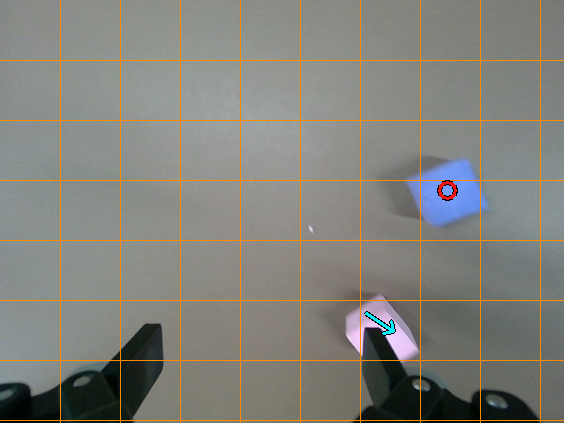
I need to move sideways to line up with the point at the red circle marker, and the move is 190mm to the right.
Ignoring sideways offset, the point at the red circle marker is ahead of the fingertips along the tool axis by 220mm.
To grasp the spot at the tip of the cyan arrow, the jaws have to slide right.
